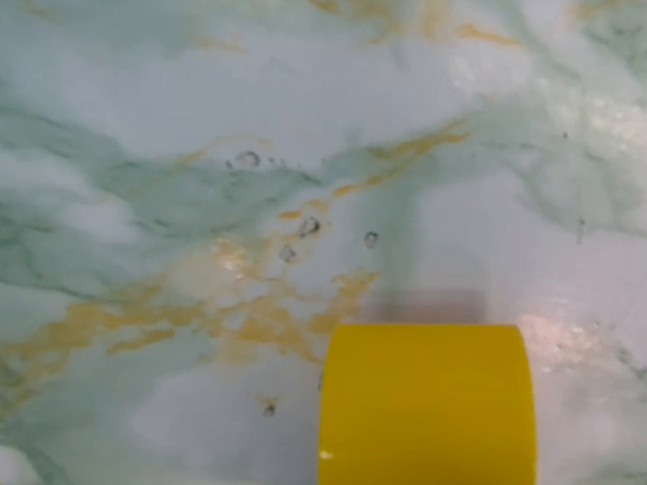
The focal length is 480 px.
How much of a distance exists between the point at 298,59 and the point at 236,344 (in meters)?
0.050

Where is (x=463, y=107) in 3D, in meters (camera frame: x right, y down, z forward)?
(0.023, -0.021, 0.075)

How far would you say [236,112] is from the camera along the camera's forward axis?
0.081 meters

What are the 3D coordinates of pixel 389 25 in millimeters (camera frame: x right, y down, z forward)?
(11, -31, 72)

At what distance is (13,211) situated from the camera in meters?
0.092

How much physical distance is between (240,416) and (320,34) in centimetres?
7.0

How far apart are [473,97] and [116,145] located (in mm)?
58

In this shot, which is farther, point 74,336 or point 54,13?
point 74,336

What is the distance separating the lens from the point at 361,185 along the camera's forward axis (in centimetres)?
8.2

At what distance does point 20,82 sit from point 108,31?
16mm

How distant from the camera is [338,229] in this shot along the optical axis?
0.280 feet

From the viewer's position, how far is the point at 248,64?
0.078 m

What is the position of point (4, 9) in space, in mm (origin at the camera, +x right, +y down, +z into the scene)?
(-45, -32, 81)

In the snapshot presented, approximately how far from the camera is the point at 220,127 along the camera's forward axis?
0.082 m

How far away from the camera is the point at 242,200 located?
0.281 feet

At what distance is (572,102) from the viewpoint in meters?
0.072

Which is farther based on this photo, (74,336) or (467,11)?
(74,336)

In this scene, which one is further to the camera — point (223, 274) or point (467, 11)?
point (223, 274)

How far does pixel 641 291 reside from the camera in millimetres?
81

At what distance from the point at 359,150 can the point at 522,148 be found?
0.027m

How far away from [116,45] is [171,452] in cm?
7.4
